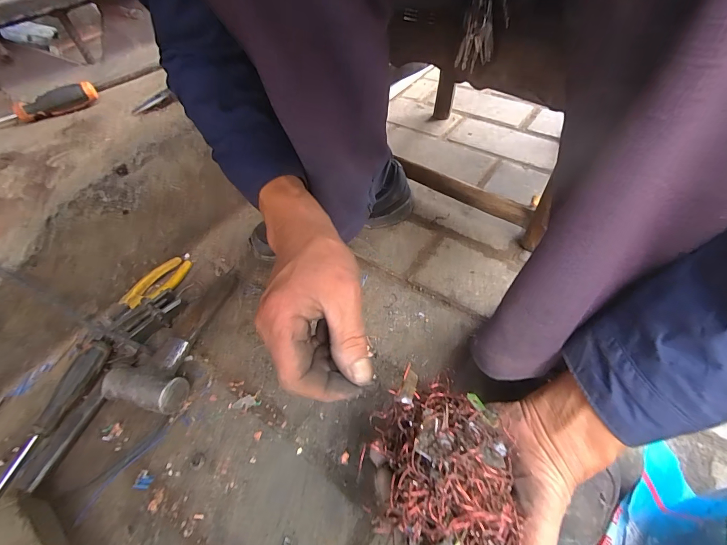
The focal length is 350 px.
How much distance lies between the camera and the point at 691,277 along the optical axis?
0.669 ft

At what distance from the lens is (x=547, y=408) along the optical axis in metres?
0.260

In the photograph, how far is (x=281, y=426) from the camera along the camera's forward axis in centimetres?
39.6

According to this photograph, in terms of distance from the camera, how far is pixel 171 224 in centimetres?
54.6

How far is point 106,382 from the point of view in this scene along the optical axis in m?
0.403

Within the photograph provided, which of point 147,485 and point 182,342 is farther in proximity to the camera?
point 182,342

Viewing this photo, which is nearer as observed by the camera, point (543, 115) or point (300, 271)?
point (300, 271)

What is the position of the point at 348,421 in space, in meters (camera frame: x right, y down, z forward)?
(-0.016, 0.167, 0.392)

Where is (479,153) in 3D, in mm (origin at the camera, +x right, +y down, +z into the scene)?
(240, -247, 730)

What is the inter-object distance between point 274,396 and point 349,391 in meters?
0.217

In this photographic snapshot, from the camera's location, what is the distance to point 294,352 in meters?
0.224

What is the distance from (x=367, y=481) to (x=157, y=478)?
0.727 ft

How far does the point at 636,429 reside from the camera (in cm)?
21.8

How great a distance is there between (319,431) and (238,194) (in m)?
0.433

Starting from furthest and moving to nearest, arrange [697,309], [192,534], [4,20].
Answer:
[4,20] > [192,534] > [697,309]

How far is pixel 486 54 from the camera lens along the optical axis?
412 mm

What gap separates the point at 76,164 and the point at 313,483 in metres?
0.484

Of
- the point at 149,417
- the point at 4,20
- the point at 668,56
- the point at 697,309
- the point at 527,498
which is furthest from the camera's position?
the point at 4,20

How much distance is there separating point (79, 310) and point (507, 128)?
0.856 meters

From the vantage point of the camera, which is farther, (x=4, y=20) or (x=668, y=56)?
(x=4, y=20)

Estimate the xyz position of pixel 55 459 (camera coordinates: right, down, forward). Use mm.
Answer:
(-331, 201, 378)

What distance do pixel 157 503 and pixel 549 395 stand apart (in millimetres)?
387

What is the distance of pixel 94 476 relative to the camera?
1.228ft
